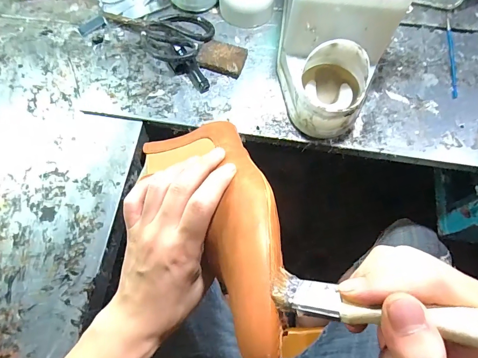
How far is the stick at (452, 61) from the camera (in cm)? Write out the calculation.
Opposite edges: (447, 14), (455, 99)
Actual span ~ 13.5 cm
Span in pixels = sqrt((455 - 447)**2 + (99 - 14)**2) = 85 px
Focal length ~ 320 px
Distance = focal length * actual span / span in pixels = 320 * 13.5 / 85 = 50.8 cm
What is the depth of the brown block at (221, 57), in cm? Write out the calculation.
Opposite edges: (199, 50), (244, 64)
Actual span ~ 7.4 cm
Span in pixels = sqrt((244 - 199)**2 + (64 - 50)**2) = 47 px
Distance = focal length * actual span / span in pixels = 320 * 7.4 / 47 = 50.4 cm
